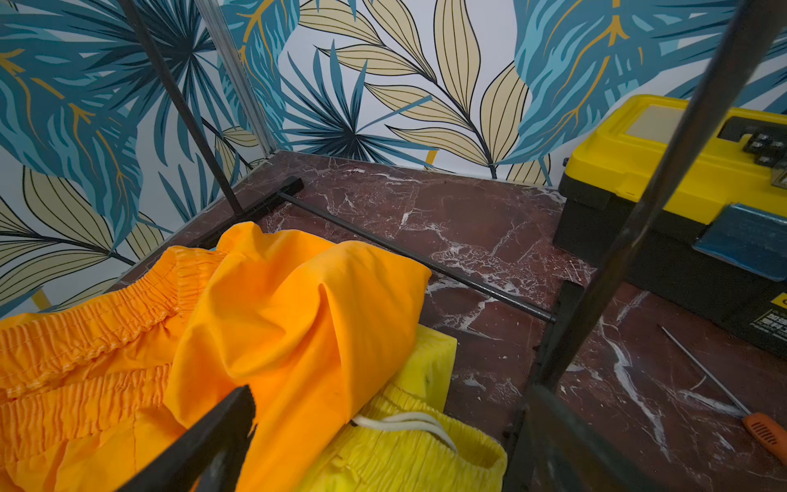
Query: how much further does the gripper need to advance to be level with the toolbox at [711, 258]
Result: It's 7.8 in.
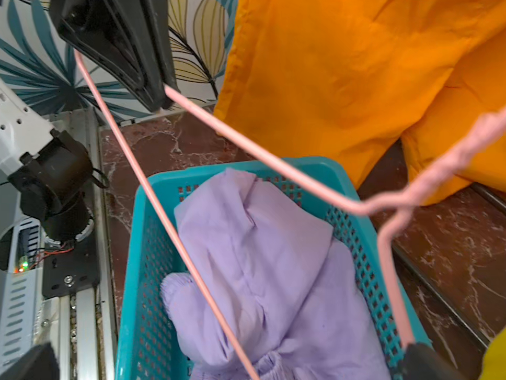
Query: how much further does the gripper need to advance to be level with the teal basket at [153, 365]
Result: It's 6.1 in.
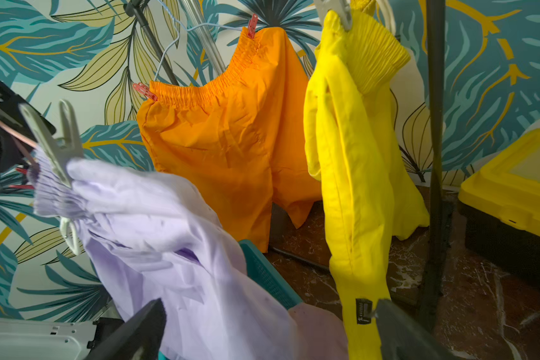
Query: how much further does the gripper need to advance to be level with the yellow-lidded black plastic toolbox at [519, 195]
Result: It's 7.8 in.
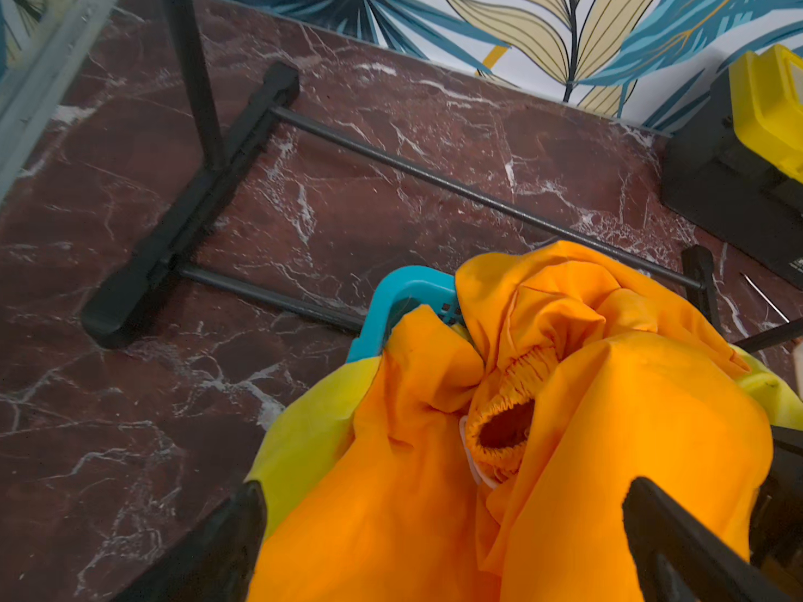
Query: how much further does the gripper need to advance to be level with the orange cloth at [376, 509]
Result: It's 2.2 in.
